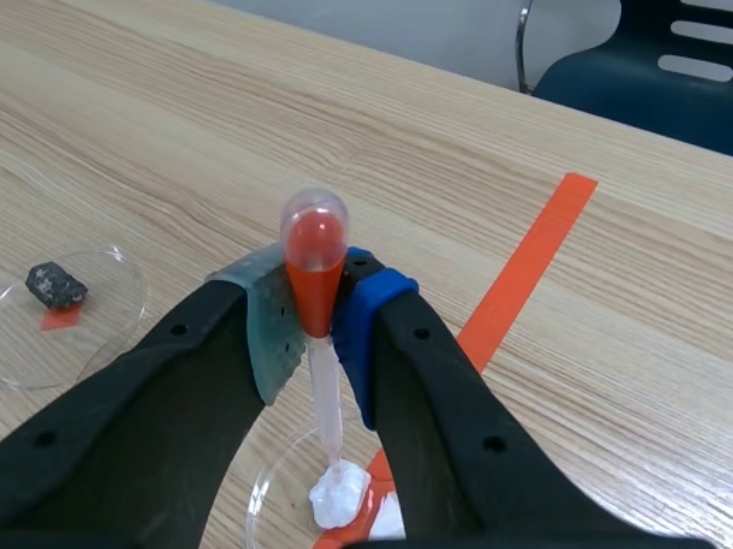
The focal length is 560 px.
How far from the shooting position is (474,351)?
275 mm

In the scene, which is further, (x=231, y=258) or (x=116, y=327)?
(x=231, y=258)

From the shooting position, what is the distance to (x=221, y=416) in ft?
0.30

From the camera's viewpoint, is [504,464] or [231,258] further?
[231,258]

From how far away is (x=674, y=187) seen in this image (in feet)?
1.07

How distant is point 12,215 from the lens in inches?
14.41

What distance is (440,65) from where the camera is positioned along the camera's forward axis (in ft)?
3.44

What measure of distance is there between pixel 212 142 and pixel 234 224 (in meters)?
0.09

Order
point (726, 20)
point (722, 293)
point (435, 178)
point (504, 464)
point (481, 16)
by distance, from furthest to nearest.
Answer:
point (481, 16) → point (726, 20) → point (435, 178) → point (722, 293) → point (504, 464)

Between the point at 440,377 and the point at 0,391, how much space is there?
0.29 metres

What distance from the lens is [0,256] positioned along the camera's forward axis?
34.3 cm

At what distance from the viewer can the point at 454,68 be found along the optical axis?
1050mm

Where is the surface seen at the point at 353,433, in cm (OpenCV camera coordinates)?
(-0.6, 7.2, 25.3)

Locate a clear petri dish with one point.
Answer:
(255, 514)

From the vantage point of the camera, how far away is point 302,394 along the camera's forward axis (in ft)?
0.88

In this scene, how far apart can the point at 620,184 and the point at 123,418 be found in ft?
1.09

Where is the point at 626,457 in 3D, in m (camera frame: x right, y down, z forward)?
(0.111, 0.079, 0.238)

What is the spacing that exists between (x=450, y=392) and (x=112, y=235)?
0.33m

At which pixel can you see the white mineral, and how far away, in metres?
[340, 495], 0.226 metres
